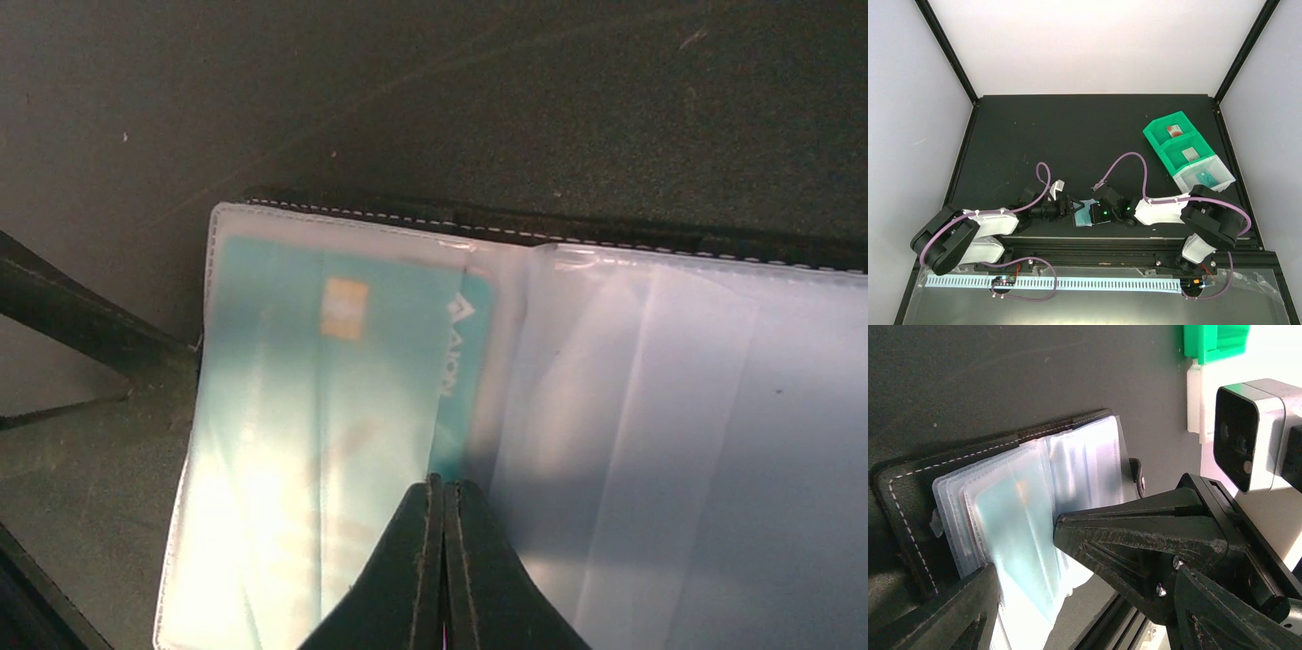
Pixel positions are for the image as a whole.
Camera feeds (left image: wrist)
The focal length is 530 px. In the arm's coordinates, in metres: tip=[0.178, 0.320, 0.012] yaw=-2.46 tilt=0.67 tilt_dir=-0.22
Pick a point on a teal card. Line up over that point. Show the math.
Teal card: at (312, 408)
Going straight down, the gripper lands at: (454, 505)
Offset right in the image ≈ -0.025 m
Offset up in the image ≈ 0.019 m
Image right, in the arm's axes = (cos(yaw), sin(yaw)) = (cos(-2.46), sin(-2.46)) = (-0.777, -0.630)
Image up, in the arm's axes = (-sin(yaw), cos(yaw)) = (0.630, -0.777)
Move = offset right × image right + offset up × image up = -0.025 × (-0.777, -0.630) + 0.019 × (0.630, -0.777) = (0.031, 0.001) m
Goal = tip + move = (0.178, 0.320) + (0.031, 0.001) = (0.209, 0.321) m
Distance to move = √(0.031² + 0.001²) = 0.031 m
Lined up to begin with (within 0.02 m)? 0.031 ≥ 0.02, so no
